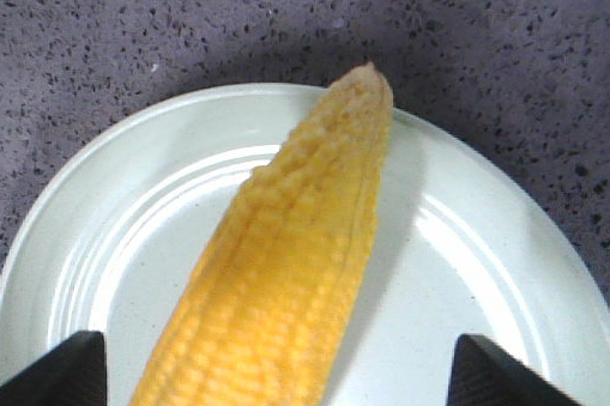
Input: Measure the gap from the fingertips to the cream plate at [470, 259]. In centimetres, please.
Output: 7 centimetres
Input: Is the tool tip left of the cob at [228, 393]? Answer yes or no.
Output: no
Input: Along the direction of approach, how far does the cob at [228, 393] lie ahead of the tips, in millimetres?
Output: 6 millimetres
